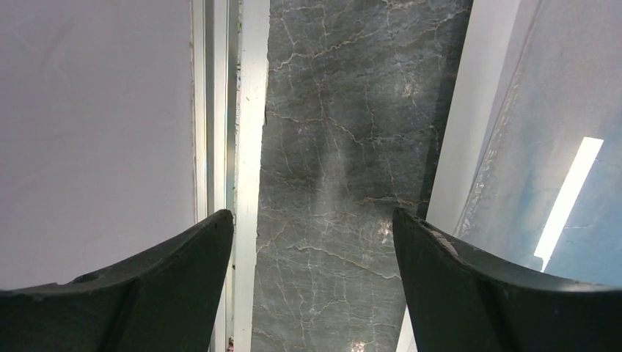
**Question:** What's the range from the camera to the aluminium rail at (249, 147)?
(A) 18.8 centimeters (B) 27.8 centimeters
**Answer:** (A) 18.8 centimeters

**Question:** Can you see whether the surface at (260, 314) or the surface at (310, 232) is farther from the camera?
(A) the surface at (310, 232) (B) the surface at (260, 314)
**Answer:** (B) the surface at (260, 314)

**Question:** Would you say the surface at (103, 130) lies more than 7.8 centimeters from where the camera is?
(A) No (B) Yes
**Answer:** (B) Yes

**Question:** Estimate depth: the surface at (11, 217).
(A) 28.4 centimeters (B) 14.0 centimeters
**Answer:** (B) 14.0 centimeters

